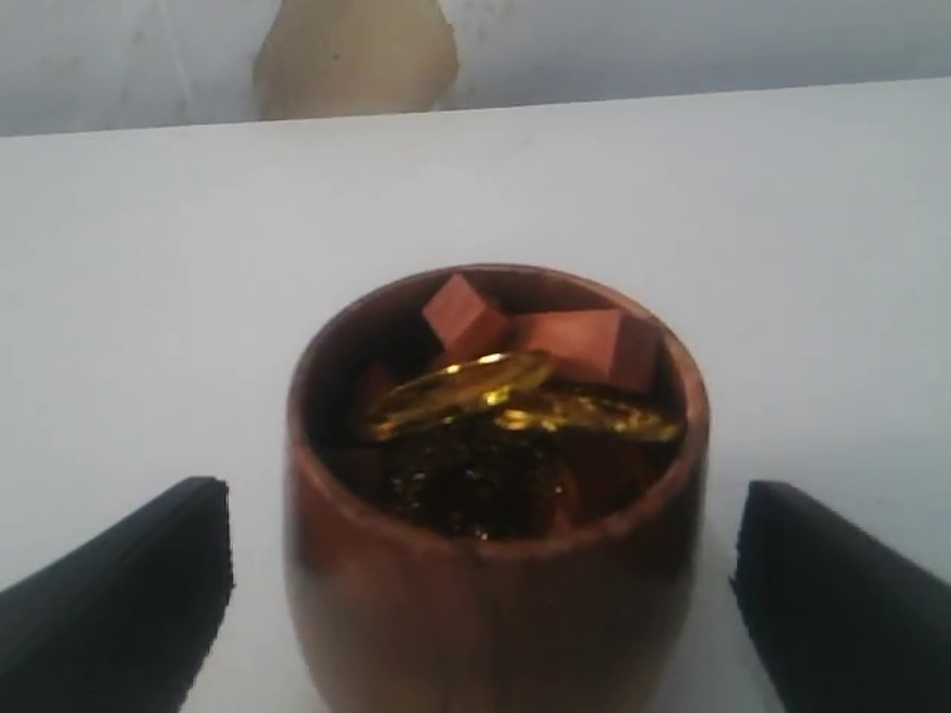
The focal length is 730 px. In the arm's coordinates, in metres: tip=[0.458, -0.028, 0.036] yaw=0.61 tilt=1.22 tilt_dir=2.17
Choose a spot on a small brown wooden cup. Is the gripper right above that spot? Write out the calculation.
Small brown wooden cup: pixel (498, 596)
Going straight down, the gripper lands at: (472, 676)
Offset right in the image ~ 0.001 m
Offset up in the image ~ -0.021 m, after correcting for the viewing angle (in raw pixels, the point is above the landing spot)
Image right, in the arm's axes = (cos(yaw), sin(yaw)) = (cos(0.61), sin(0.61)) = (0.820, 0.573)
Image up, in the arm's axes = (-sin(yaw), cos(yaw)) = (-0.573, 0.820)
Move = offset right * image right + offset up * image up = 0.001 * (0.820, 0.573) + (-0.021) * (-0.573, 0.820) = (0.013, -0.017) m
New position = tip + move = (0.458, -0.028) + (0.013, -0.017) = (0.471, -0.045) m
Length of the move = sqrt(0.013**2 + (-0.017)**2) = 0.021 m
Lined up (within 0.02 m)? 0.021 >= 0.02, so no
